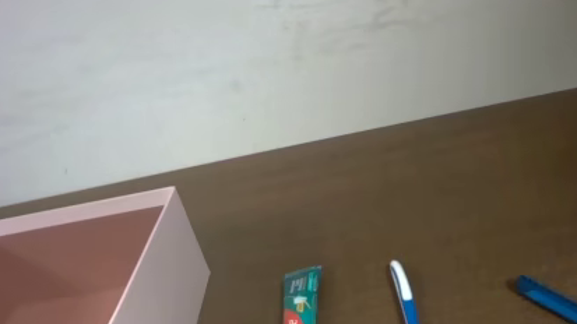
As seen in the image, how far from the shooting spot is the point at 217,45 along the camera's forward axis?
581 millimetres

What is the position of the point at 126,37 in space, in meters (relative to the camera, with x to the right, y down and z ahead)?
(-0.198, -0.153, 0.580)

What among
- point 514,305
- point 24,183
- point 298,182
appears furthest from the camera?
point 24,183

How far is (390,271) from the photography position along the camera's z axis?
0.36m

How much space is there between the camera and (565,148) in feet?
1.51

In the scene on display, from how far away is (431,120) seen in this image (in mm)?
604

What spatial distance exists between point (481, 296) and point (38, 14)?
0.58 meters

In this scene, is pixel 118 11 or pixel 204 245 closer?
pixel 204 245

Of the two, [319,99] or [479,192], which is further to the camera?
[319,99]

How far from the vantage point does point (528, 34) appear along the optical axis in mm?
564

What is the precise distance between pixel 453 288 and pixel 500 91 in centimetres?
37.1

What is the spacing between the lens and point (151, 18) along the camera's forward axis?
1.870 feet

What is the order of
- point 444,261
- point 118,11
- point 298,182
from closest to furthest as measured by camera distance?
point 444,261 < point 298,182 < point 118,11

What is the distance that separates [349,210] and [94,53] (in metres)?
0.38

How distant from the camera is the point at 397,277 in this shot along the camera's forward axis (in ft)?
1.09

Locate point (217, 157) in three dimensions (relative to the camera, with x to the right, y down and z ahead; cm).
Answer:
(-9.9, -0.6, 64.8)

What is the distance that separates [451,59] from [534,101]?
124 mm

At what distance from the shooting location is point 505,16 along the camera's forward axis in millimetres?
556

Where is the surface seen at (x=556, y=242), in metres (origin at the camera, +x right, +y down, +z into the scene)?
(0.211, 0.063, 0.340)

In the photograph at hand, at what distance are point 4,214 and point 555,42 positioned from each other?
779mm

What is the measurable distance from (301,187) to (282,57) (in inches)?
6.92

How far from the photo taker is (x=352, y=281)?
357 millimetres

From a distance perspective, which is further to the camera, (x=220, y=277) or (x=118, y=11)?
(x=118, y=11)
